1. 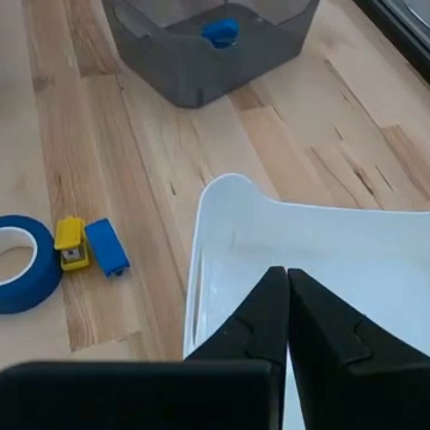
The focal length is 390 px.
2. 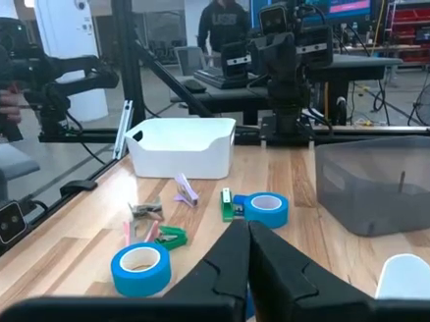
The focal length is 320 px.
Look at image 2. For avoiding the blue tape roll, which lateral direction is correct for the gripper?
right
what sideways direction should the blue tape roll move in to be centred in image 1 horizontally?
right
